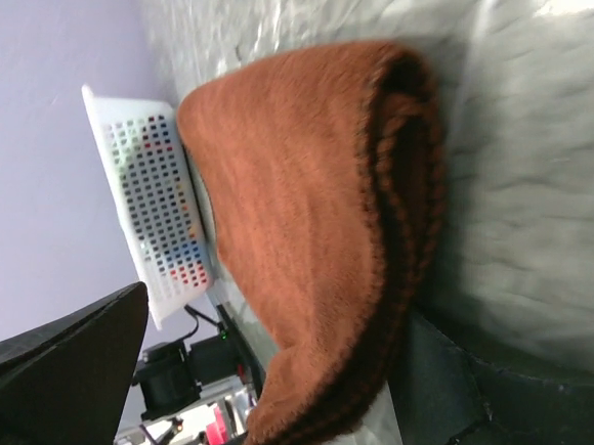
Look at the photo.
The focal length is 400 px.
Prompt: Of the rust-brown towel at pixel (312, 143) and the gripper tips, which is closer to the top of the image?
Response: The rust-brown towel at pixel (312, 143) is closer to the top edge than the gripper tips.

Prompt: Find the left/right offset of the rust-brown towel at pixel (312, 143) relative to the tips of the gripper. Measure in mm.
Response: Best guess: 17 mm right.

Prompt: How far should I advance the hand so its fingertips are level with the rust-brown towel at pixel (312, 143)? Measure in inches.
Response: That'd be 0.9 in.

